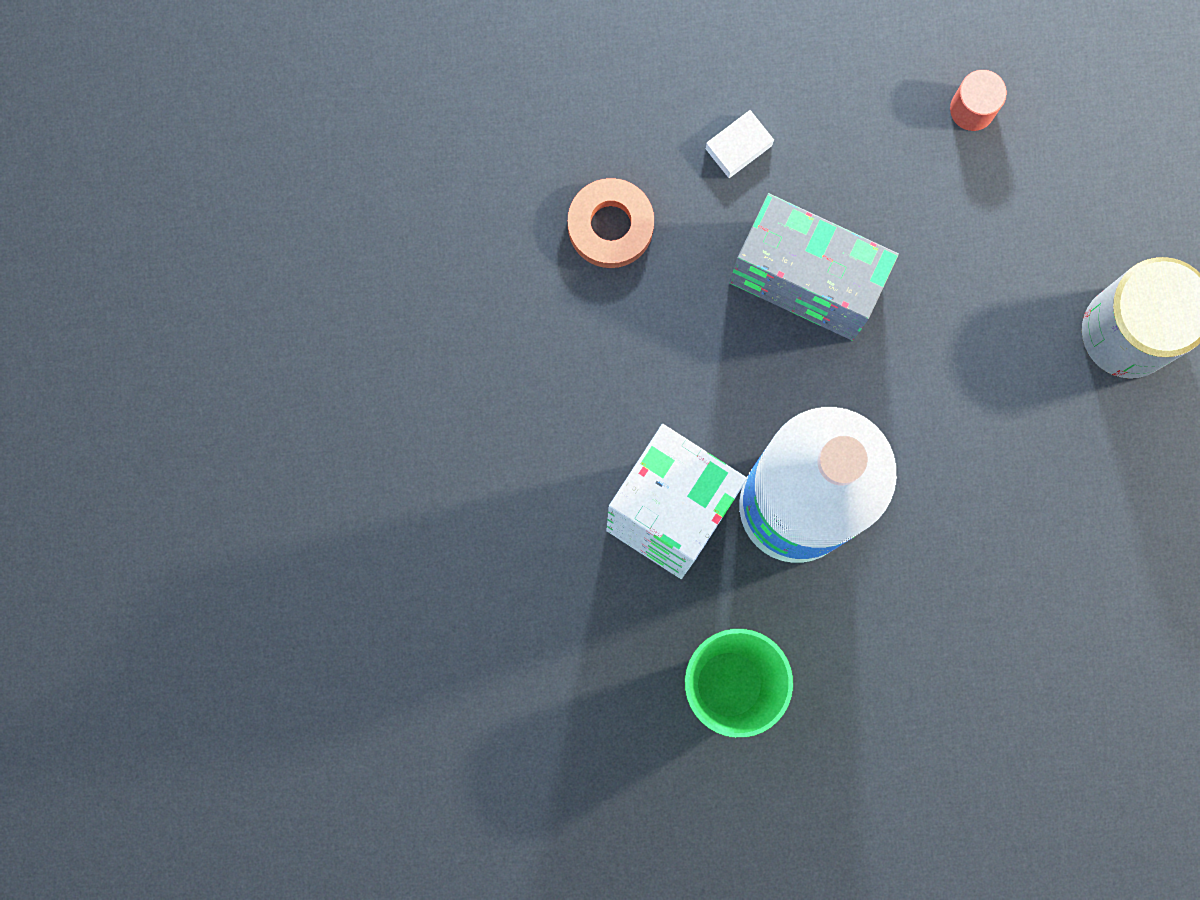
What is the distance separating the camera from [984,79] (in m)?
1.638

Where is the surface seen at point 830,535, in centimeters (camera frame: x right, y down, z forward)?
(15.2, 5.6, 140.6)

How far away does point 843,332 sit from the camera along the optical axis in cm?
164.7

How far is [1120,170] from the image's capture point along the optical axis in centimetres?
167.8

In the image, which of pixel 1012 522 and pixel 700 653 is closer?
pixel 700 653

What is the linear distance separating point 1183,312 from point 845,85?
326 mm

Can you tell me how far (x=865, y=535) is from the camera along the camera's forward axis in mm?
1643

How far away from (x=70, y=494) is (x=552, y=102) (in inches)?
19.04

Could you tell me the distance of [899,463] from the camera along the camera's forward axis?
1.650 metres

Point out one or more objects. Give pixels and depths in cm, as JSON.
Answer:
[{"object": "can", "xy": [1144, 318], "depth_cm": 155.2}]

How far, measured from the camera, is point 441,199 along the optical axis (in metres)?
1.673

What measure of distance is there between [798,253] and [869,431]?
0.717 ft

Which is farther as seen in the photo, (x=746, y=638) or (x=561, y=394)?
(x=561, y=394)

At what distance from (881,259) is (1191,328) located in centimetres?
23.0

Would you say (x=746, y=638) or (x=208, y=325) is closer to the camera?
(x=746, y=638)

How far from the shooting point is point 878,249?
5.161 ft

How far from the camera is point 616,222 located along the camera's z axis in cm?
167.1

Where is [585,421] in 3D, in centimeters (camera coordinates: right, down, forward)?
(-1.1, -2.2, 165.2)
